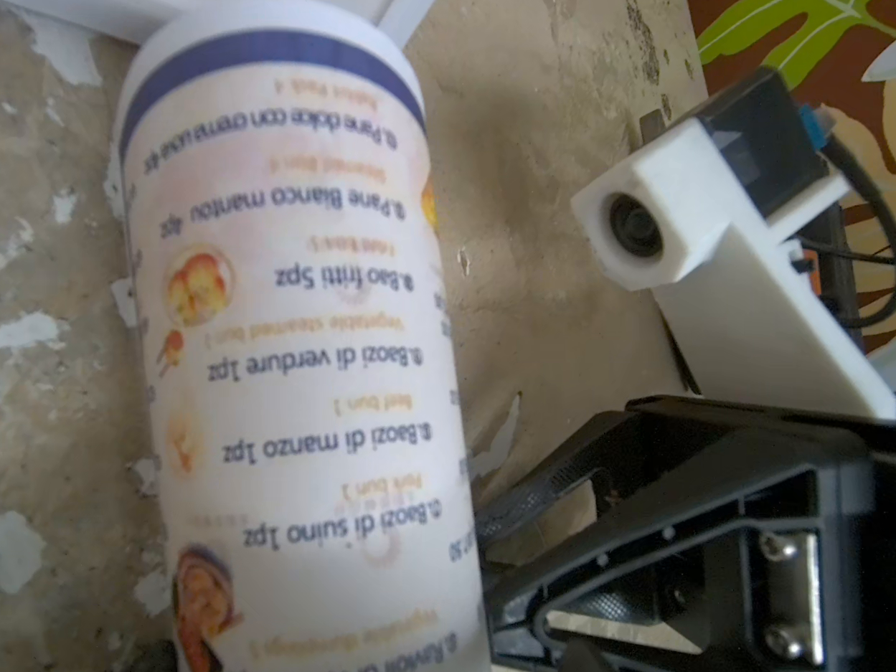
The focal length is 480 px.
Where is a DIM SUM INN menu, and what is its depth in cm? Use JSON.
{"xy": [281, 210], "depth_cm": 7.8}
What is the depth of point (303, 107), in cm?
8.1
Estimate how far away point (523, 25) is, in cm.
21.0
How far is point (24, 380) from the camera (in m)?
0.085
